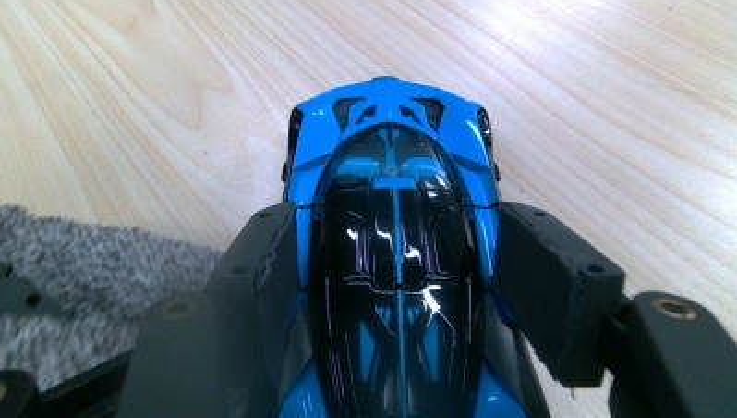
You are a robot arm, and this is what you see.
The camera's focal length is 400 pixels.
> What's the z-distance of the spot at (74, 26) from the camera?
About 20.1 cm from the camera.
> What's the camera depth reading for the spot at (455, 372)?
That's 7.6 cm.
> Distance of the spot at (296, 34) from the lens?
Approximately 19.4 cm.
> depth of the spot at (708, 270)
Maybe 12.9 cm.
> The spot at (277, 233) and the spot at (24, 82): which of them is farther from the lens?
the spot at (24, 82)
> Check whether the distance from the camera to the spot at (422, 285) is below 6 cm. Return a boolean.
false
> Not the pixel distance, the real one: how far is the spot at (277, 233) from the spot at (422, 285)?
3.3 cm or so.
